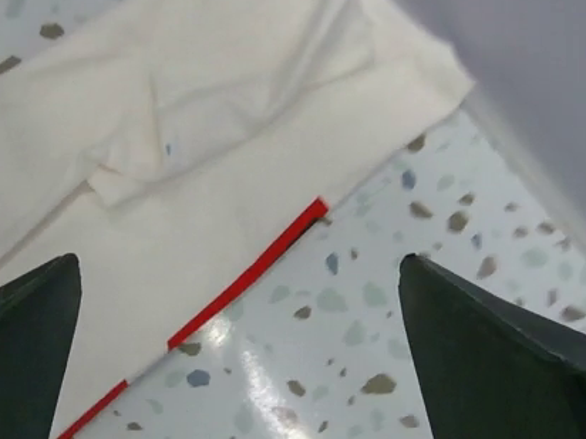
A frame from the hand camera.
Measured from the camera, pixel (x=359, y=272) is 0.422m away.
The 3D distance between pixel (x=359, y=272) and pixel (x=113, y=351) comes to 0.185m.
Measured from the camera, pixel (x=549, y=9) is 0.382m away.
